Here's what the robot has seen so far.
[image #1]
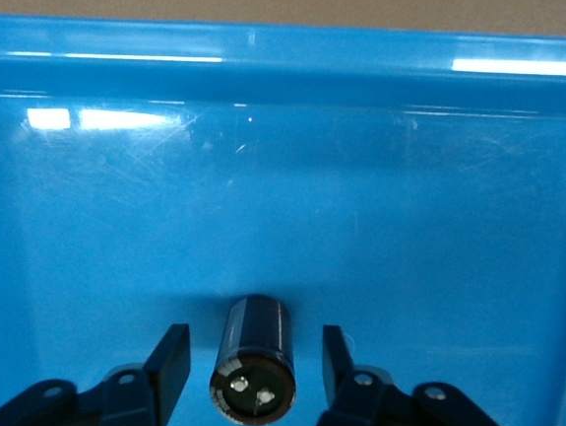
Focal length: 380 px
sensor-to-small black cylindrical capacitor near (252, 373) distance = 12.9 centimeters
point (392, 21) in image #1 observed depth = 14.7 centimeters
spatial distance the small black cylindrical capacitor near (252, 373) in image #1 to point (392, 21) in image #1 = 14.0 centimeters
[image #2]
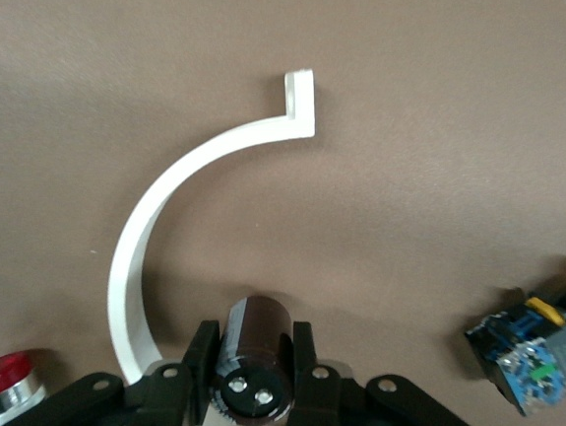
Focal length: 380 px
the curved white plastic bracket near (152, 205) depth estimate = 14.6 centimeters
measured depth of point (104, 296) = 17.4 centimeters
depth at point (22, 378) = 16.2 centimeters
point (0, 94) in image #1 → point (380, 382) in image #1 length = 17.4 centimeters
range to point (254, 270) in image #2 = 17.8 centimeters
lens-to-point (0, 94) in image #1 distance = 14.7 centimeters
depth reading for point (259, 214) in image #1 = 16.3 centimeters
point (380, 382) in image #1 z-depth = 11.4 centimeters
